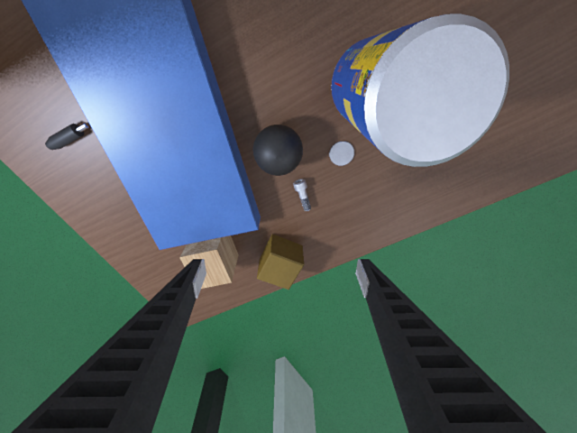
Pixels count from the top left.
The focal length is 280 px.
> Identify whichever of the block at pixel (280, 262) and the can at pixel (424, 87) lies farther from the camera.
block
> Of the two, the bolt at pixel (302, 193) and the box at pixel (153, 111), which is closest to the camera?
box
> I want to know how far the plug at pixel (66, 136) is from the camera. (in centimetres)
24.4
